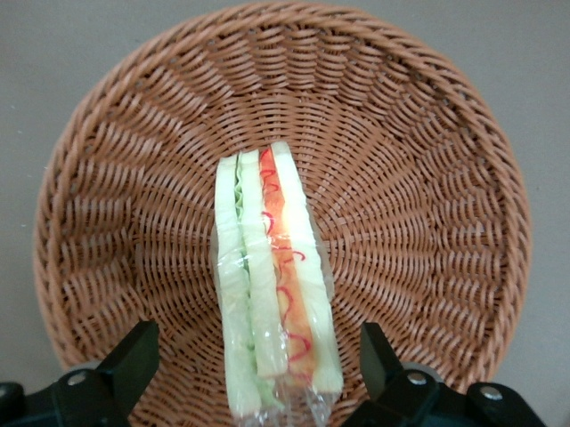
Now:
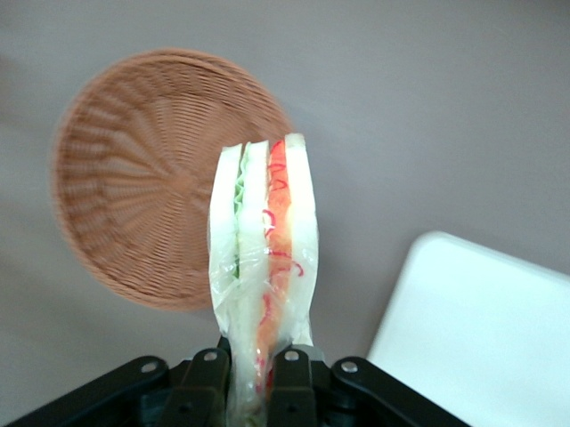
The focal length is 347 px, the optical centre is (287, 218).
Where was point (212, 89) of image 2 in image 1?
[389, 106]
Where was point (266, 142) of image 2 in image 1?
moved
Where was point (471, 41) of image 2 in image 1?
out of view
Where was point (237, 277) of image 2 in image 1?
moved
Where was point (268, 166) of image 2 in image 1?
moved
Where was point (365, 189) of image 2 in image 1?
[551, 319]
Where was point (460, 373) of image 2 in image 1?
out of view
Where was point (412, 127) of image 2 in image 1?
out of view
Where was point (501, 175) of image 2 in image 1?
out of view
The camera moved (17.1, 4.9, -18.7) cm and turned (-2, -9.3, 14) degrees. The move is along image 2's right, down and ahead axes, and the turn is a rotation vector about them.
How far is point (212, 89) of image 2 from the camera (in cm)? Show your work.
Same point in image 1: (389, 106)
Lens distortion: small
Without the rotation = (389, 106) rotated by (2, 9.3, -14) degrees = (420, 56)
Parallax in x = 420 - 212 = 208 px
Pixels from centre = 420 - 287 = 133 px
Depth = (focal length * move right - pixels from centre * move ahead) / parallax = (347 * 17.1 - 133 * (-18.7)) / 208 = (5933.7 - (-2487.1)) / 208 = 8420.8 / 208 = 40.5 cm
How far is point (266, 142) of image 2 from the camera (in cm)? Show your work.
Same point in image 1: it moved, so can't triangulate
Estimated depth ~ 18.9 cm
